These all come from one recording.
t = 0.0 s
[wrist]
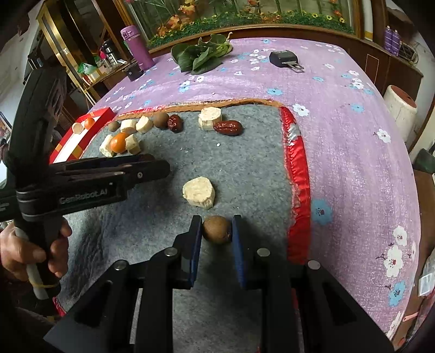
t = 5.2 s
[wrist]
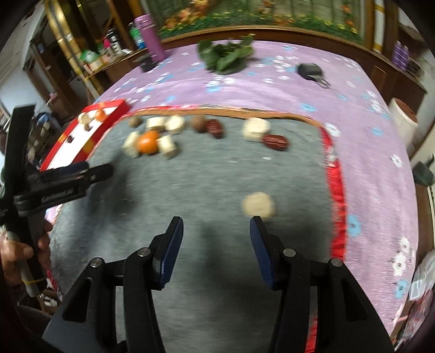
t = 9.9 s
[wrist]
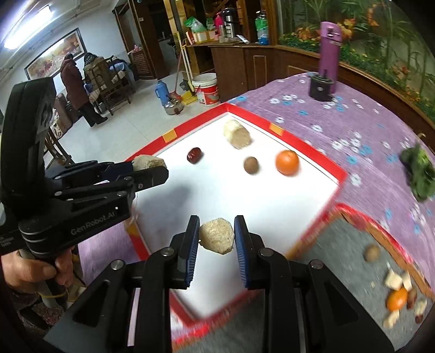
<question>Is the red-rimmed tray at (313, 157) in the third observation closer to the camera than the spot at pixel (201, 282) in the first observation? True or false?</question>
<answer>false</answer>
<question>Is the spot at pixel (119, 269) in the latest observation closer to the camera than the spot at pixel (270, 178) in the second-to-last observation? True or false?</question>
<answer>true</answer>
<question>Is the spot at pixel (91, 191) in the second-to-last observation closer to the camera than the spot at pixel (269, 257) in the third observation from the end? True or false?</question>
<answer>false</answer>
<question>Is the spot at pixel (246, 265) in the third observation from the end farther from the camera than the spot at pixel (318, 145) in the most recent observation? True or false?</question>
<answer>false</answer>
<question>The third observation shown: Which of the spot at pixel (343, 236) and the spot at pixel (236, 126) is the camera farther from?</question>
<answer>the spot at pixel (236, 126)</answer>
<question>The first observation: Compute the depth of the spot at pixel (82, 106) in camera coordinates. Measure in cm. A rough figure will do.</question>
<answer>236 cm</answer>
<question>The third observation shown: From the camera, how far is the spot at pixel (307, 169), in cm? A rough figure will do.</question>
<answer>22 cm</answer>
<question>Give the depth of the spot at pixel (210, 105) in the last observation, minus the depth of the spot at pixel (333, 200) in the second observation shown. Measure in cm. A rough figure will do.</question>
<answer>167 cm</answer>
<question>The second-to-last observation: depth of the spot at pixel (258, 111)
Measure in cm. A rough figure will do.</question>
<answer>21 cm</answer>
